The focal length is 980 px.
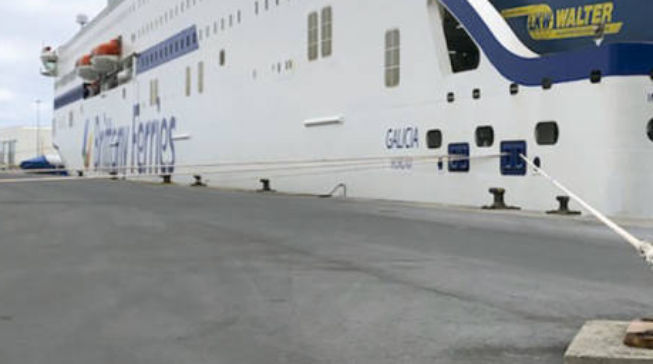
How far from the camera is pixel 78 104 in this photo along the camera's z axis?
258 feet

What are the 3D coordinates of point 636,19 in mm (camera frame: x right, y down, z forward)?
(6942, -3669, 21269)

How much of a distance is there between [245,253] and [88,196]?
58.9 ft

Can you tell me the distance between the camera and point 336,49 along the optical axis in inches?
1247

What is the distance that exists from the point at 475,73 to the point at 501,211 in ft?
14.6

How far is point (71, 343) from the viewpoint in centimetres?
683

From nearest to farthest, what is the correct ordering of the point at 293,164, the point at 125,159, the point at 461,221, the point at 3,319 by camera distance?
the point at 3,319 < the point at 461,221 < the point at 293,164 < the point at 125,159

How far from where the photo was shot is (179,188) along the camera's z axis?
40510 mm

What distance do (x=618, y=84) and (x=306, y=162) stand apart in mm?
15628

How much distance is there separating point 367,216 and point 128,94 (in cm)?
4454

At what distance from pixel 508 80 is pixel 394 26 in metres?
5.67

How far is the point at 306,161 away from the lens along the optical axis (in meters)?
34.0

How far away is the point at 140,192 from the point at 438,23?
41.2 feet

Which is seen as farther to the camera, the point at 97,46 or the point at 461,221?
the point at 97,46

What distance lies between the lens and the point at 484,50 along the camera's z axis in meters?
23.5

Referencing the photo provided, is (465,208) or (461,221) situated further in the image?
(465,208)

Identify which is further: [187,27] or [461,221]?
[187,27]

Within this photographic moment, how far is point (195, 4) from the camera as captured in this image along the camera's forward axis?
158 ft

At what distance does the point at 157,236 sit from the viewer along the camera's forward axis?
1489 centimetres

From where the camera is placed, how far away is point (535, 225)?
17.5m

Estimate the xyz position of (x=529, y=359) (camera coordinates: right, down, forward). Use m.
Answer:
(1.27, 1.11, 6.02)

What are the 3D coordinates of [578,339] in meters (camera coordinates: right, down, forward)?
(1.52, 0.95, 5.78)

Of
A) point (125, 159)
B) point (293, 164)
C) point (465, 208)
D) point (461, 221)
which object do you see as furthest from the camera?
point (125, 159)
